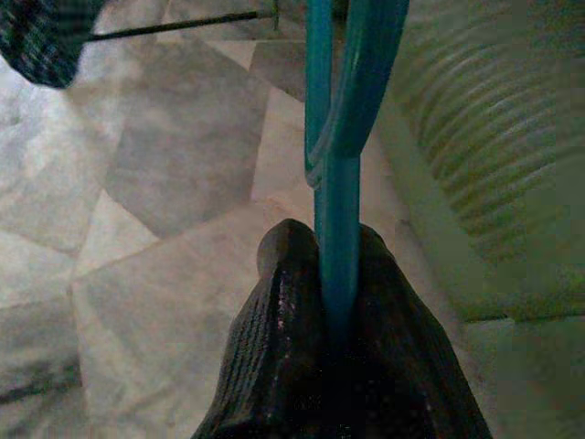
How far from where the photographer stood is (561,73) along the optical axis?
383 mm

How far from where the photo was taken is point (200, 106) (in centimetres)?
84.7

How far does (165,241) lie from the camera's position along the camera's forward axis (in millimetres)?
712

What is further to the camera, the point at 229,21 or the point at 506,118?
the point at 229,21

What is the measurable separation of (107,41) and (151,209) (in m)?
0.467

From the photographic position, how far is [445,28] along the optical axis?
0.437 metres

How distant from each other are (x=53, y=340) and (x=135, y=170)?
34.6 centimetres

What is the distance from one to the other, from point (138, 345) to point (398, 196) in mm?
581

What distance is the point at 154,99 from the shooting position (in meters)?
0.844

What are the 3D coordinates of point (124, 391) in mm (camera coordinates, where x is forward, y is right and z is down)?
(601, -272, 289)

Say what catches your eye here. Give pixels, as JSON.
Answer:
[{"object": "blue plastic hanger", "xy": [332, 137]}]

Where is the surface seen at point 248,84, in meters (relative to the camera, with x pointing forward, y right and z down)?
(0.882, -0.105, -0.308)

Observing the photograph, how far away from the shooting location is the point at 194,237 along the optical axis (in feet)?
2.362

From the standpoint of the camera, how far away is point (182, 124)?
32.48 inches

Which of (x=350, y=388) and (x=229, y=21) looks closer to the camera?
(x=350, y=388)

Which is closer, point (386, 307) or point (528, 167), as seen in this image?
point (386, 307)

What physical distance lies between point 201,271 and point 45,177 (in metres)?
0.377

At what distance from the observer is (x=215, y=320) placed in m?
0.658
